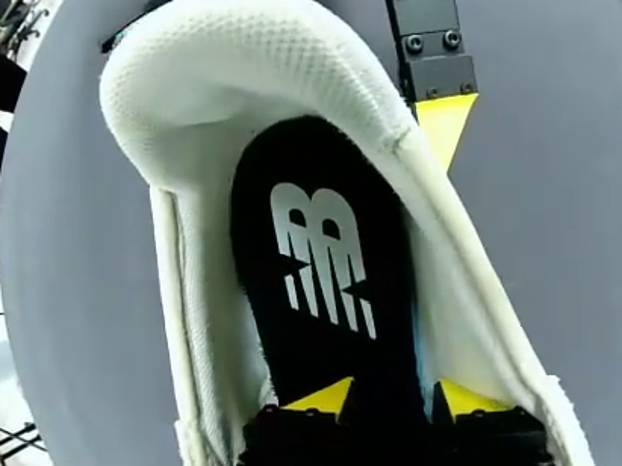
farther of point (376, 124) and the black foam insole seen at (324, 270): The black foam insole seen at (324, 270)
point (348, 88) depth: 6.7 cm
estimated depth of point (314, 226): 11.5 cm
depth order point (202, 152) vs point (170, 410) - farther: Point (170, 410)
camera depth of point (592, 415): 10.9 cm
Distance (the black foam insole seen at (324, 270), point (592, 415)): 18.3 cm
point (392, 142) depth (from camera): 6.8 cm
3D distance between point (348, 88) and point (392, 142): 1.6 cm
